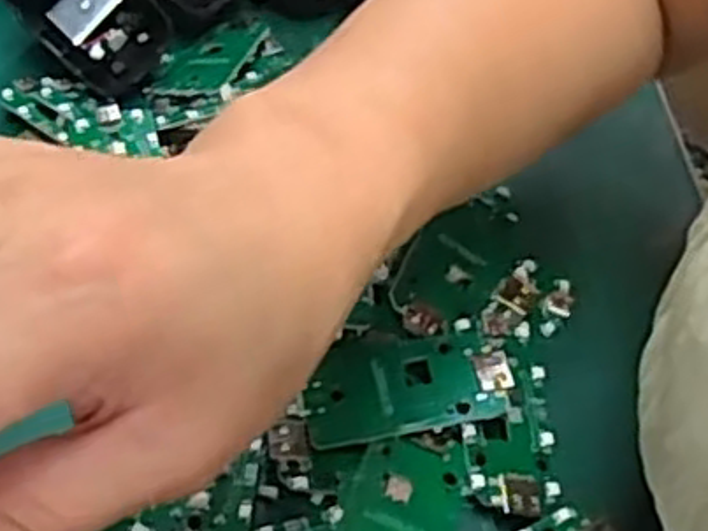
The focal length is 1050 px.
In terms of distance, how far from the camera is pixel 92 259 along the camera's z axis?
0.505ft

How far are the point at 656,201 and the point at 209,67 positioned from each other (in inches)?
7.07

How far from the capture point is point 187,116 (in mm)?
393

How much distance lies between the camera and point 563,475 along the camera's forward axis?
0.327 meters

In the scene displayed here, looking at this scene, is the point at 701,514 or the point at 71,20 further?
the point at 71,20

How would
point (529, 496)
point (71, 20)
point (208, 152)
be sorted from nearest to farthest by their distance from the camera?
1. point (208, 152)
2. point (529, 496)
3. point (71, 20)

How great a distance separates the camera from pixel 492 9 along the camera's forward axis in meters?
0.270

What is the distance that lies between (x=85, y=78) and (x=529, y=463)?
229 millimetres

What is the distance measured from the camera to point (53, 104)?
0.397 meters

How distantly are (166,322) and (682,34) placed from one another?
223mm

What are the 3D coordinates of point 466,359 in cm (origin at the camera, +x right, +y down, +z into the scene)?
(3.4, 2.9, 33.2)

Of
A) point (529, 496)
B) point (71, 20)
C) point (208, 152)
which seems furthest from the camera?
point (71, 20)

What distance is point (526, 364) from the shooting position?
34.5 centimetres

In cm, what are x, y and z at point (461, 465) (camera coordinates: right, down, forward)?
(3.1, 5.9, 31.8)

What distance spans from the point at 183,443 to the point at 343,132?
7.8 cm

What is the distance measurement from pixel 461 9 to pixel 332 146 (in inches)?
2.87

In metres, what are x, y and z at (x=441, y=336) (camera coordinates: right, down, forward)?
(0.027, 0.022, 0.336)

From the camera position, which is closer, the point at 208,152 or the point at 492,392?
the point at 208,152

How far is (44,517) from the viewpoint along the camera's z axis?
171 mm

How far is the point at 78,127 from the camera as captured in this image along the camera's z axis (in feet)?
1.255

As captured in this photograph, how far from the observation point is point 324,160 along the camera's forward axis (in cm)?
21.5
